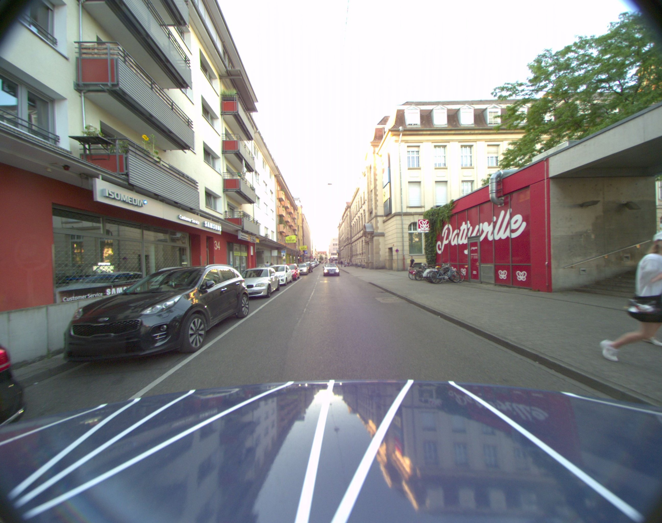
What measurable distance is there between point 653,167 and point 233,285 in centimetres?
1475

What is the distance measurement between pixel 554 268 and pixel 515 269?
1.73m

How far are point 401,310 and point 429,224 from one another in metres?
11.8

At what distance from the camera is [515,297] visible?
332 inches

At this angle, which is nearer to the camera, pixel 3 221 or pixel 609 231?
pixel 3 221

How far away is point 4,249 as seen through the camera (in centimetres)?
526

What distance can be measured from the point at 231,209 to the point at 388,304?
1609 centimetres

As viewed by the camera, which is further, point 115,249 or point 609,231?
point 115,249

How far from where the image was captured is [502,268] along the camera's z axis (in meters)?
10.9

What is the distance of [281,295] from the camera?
40.2ft

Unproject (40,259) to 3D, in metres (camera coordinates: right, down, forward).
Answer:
(-7.41, -0.12, 5.90)

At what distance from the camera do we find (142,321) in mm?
3706

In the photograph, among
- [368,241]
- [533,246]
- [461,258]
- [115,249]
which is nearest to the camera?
[533,246]

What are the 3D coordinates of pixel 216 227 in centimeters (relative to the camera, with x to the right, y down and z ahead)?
(-650, -207, 1312)

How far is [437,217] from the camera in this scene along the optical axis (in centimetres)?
1637

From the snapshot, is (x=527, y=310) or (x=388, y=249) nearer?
(x=527, y=310)

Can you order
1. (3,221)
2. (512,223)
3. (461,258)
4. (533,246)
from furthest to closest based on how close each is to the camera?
1. (461,258)
2. (512,223)
3. (533,246)
4. (3,221)

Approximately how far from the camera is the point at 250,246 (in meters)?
22.6

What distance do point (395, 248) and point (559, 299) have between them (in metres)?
21.5

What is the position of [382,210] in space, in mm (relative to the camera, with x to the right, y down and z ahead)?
(7386, -7946, 34452)

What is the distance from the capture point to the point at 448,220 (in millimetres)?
15271

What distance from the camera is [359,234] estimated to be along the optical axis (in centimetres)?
5489

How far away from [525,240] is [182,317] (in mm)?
12127
